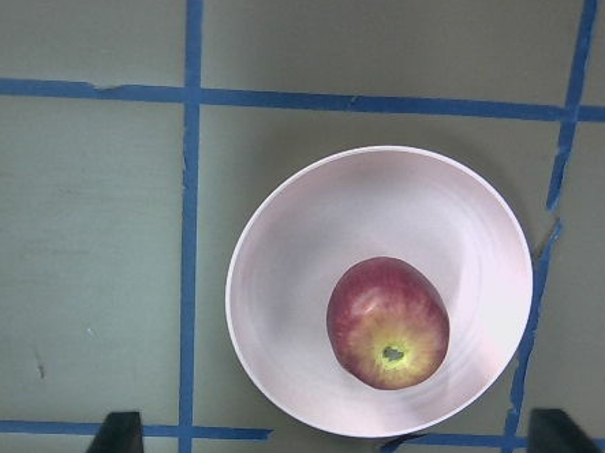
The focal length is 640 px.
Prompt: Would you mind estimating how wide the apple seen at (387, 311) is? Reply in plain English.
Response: The estimated width of the apple seen at (387, 311) is 0.069 metres.

